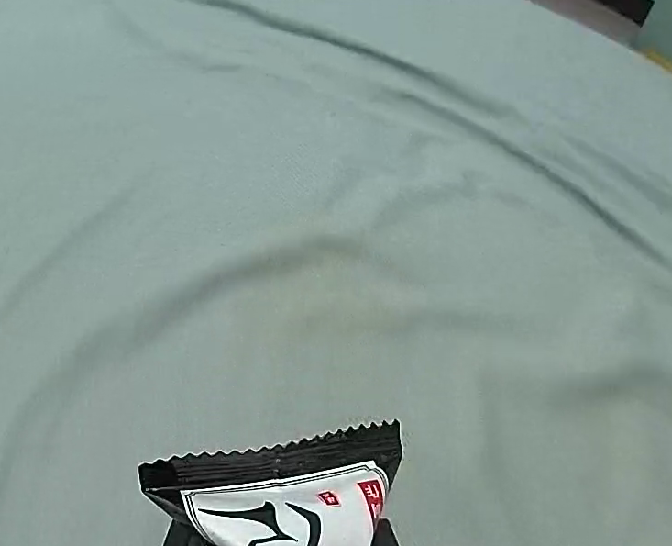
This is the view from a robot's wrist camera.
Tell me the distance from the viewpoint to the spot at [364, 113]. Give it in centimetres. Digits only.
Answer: 31.7
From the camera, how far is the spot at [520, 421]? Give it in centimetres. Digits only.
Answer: 21.7
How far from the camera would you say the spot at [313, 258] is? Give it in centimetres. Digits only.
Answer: 24.5
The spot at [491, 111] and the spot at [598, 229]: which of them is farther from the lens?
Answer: spot at [491, 111]
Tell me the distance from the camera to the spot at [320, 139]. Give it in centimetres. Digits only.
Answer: 29.5
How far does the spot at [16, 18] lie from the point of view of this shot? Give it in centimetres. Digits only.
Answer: 34.1
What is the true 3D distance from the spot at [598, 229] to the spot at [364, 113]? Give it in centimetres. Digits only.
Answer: 14.7
